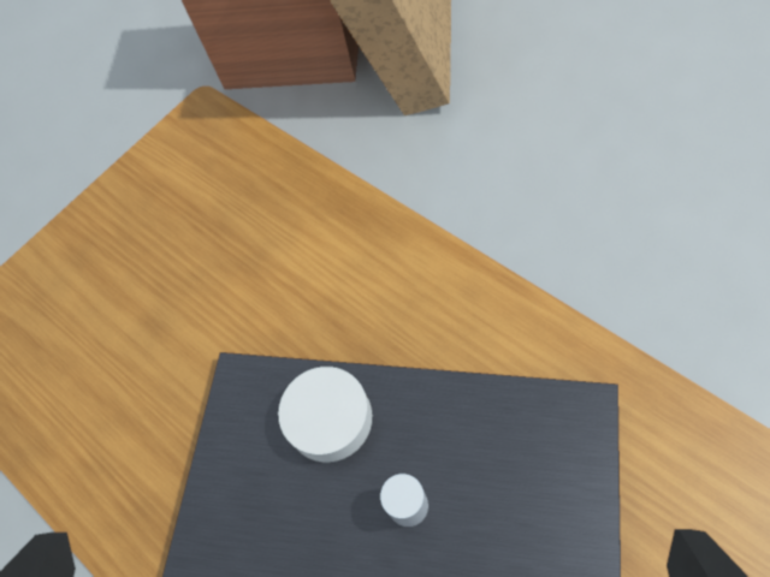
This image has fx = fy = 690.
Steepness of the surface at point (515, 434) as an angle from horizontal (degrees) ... 0°
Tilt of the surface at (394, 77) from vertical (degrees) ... 0°
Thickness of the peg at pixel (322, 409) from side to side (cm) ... 3.4 cm
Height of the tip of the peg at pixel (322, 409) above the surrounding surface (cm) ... 1.2 cm
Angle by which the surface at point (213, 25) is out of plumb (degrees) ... 0°
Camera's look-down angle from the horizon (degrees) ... 62°
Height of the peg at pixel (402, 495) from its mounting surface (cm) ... 2.0 cm
